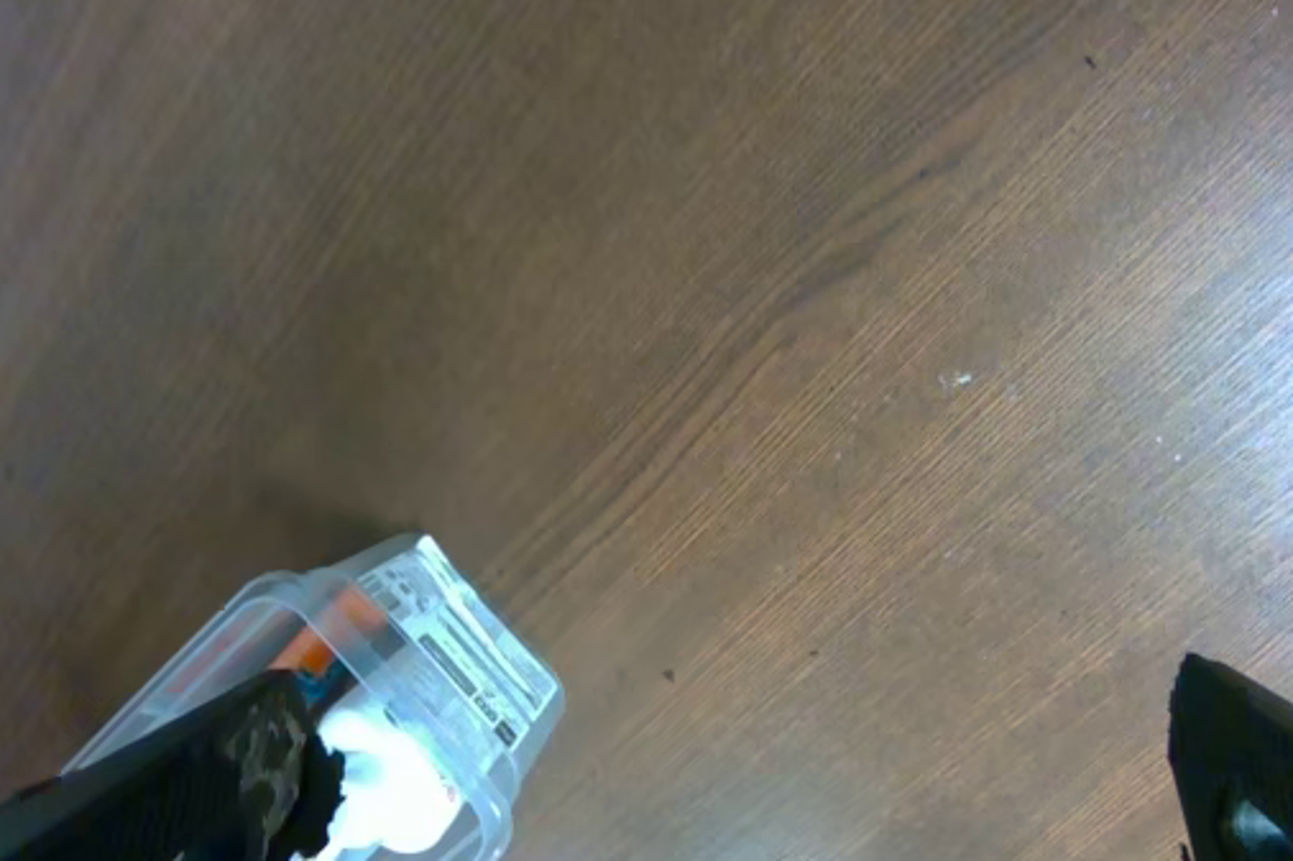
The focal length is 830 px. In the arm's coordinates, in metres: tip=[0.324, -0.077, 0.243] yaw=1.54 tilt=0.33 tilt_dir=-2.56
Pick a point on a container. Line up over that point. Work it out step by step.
Container: at (405, 624)
Where the gripper would land: (829, 401)
Offset right in the image: about -0.164 m
Offset up in the image: about -0.090 m
Image right, in the arm's axes = (cos(yaw), sin(yaw)) = (cos(1.54), sin(1.54)) = (0.031, 1.000)
Image up, in the arm's axes = (-sin(yaw), cos(yaw)) = (-1.000, 0.031)
Move = offset right * image right + offset up * image up = -0.164 * (0.031, 1.000) + (-0.090) * (-1.000, 0.031) = (0.085, -0.167) m
Goal = tip + move = (0.324, -0.077) + (0.085, -0.167) = (0.409, -0.244) m
Distance to move = sqrt(0.085^2 + (-0.167)^2) = 0.187 m
Already lined up (within 0.02 m)? 0.187 >= 0.02, so no
